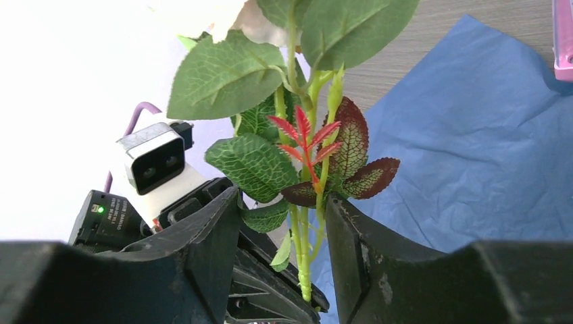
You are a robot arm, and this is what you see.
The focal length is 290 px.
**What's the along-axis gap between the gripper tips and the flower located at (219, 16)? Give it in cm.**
2.1 cm

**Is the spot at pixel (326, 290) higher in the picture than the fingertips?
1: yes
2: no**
2

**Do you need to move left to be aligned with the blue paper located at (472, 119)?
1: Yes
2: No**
2

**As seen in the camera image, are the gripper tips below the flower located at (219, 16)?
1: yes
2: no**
1

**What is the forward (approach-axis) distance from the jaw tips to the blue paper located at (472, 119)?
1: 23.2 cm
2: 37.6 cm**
1

